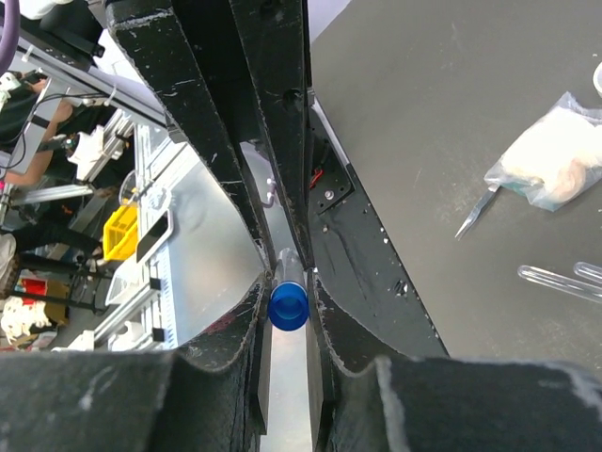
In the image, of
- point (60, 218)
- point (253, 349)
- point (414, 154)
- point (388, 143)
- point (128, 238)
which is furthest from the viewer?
point (60, 218)

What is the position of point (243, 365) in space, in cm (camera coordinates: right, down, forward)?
(-1.0, 2.4, 6.4)

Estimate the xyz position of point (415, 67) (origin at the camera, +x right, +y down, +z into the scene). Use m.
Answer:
(0.165, -0.233, 0.527)

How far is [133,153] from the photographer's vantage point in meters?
1.37

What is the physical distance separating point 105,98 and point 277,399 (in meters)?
0.64

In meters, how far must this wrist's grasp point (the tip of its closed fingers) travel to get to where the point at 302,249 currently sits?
0.02

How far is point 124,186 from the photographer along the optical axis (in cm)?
98.0

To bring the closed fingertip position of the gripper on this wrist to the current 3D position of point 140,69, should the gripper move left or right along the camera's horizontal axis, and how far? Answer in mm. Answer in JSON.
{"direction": "left", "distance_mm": 49}

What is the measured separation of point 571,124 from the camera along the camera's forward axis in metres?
0.35

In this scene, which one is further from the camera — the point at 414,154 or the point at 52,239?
the point at 52,239

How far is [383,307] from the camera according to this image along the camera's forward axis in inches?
17.80

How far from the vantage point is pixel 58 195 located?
270.2 centimetres

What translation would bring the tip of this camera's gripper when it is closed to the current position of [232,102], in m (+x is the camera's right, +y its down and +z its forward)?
(-0.026, -0.076, 0.013)

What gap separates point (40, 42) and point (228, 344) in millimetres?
460

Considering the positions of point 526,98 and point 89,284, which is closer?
point 526,98

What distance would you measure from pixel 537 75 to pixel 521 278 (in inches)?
9.03

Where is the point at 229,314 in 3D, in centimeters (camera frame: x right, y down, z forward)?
(-1.9, 2.3, 9.9)

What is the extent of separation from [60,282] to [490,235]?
394.5cm

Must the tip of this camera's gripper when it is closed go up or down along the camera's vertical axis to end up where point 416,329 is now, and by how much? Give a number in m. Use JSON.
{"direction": "down", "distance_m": 0.093}

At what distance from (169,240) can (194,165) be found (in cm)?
18.7

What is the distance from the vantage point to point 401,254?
0.46 metres

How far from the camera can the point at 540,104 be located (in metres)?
0.40

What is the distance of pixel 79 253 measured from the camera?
326.3 centimetres

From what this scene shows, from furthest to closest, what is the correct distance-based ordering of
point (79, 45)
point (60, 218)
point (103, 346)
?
point (60, 218) > point (103, 346) > point (79, 45)

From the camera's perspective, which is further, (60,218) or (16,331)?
(16,331)

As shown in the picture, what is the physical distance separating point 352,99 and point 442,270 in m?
0.32

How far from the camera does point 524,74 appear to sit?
0.42 metres
